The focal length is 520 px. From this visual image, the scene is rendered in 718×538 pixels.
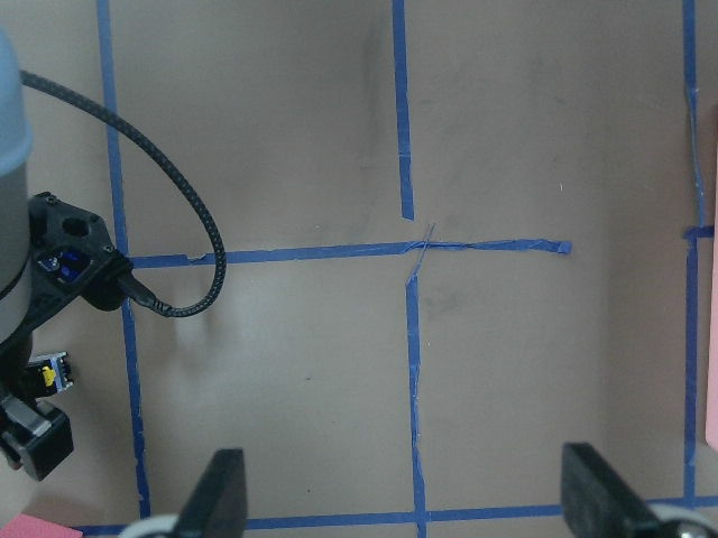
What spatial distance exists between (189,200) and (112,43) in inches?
5.59

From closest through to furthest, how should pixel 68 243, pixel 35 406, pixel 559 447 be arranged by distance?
pixel 68 243
pixel 35 406
pixel 559 447

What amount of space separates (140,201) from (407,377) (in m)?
0.27

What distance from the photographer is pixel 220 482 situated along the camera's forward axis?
0.12 meters

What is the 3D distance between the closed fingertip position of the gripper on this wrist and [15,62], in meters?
0.18

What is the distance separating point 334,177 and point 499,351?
7.98 inches

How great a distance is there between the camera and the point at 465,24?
42.0cm

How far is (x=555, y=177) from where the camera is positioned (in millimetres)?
430

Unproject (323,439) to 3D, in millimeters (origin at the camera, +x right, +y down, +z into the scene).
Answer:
(-32, 147, 452)

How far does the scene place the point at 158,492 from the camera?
1.501 ft

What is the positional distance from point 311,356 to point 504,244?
0.19 meters

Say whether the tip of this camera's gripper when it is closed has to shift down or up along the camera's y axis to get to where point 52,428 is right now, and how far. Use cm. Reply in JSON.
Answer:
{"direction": "down", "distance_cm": 4.3}

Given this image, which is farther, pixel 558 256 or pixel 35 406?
pixel 558 256

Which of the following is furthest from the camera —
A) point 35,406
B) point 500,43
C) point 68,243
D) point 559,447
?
point 559,447

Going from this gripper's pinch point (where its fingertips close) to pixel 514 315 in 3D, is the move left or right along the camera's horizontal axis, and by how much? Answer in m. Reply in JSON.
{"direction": "right", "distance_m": 0.118}

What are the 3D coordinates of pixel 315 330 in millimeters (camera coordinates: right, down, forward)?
(-38, 50, 444)

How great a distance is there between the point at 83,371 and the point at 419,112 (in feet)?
1.18

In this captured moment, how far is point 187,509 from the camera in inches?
4.48

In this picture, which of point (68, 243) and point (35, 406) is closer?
point (68, 243)

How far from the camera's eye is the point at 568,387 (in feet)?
1.46

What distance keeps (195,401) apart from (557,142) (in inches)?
14.77

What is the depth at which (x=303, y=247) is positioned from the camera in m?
0.44

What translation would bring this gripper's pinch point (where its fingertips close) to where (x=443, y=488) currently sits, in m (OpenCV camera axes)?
(0.060, 0.132, 0.294)

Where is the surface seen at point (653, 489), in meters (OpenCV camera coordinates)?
(0.256, 0.191, 0.453)

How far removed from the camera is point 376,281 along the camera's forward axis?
0.44m

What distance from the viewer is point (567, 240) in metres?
0.43
